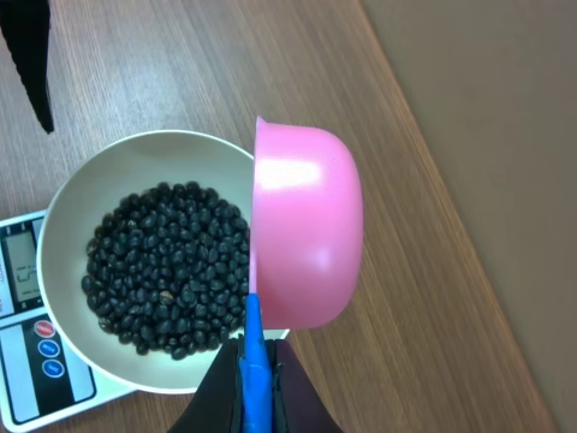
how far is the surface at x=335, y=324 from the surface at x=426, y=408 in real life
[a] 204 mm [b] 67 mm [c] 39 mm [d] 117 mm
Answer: d
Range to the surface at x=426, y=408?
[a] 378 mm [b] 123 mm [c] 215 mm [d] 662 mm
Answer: a
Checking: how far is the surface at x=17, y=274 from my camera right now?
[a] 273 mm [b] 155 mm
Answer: a
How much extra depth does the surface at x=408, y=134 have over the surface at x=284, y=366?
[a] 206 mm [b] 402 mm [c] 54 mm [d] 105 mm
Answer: b
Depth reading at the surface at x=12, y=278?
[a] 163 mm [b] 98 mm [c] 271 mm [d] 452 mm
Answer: c
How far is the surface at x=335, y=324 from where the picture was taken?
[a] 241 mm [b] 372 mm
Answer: b
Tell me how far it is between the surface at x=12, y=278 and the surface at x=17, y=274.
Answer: 4 mm
